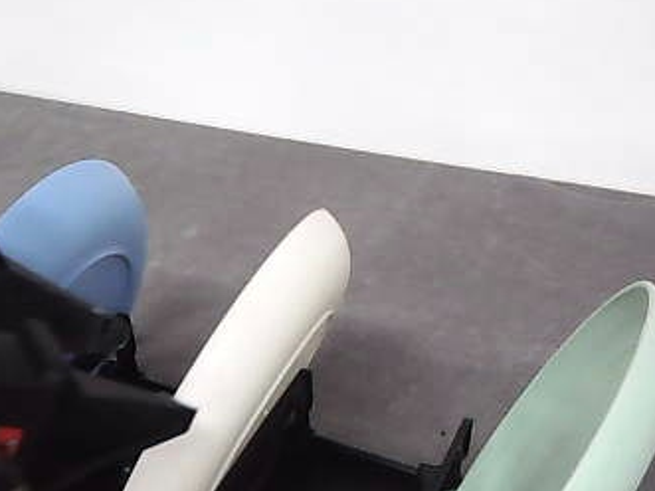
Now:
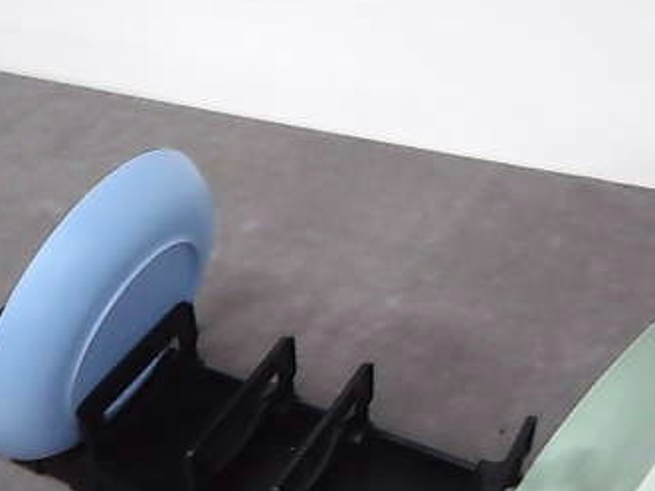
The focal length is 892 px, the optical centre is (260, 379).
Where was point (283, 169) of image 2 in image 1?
[223, 174]
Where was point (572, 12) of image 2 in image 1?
[501, 13]
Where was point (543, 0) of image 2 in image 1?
[472, 2]
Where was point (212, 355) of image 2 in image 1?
[151, 367]
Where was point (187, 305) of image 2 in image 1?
[123, 317]
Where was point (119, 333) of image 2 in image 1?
hidden
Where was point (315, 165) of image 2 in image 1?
[254, 170]
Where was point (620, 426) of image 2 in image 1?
[554, 426]
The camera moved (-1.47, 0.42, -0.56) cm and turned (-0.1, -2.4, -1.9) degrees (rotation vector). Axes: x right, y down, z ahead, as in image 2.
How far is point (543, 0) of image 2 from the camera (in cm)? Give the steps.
In image 1: (472, 2)
Lens distortion: small
Without the rotation = (472, 2) rotated by (0.1, 2.4, 1.9) degrees = (525, 4)
Disparity in x = 525 − 543 = -18 px
Pixels from centre = 525 − 260 = 265 px
Depth = (focal length × move right − pixels from centre × move ahead) ÷ disparity = (892 × (-1.47) − 265 × (-0.56)) ÷ (-18) = (-1311.24 − (-148.4)) ÷ (-18) = -1162.84 ÷ (-18) = 64.6 cm
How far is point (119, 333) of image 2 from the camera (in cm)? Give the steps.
In image 1: hidden, so can't triangulate
Estimated depth ≈ 48.3 cm
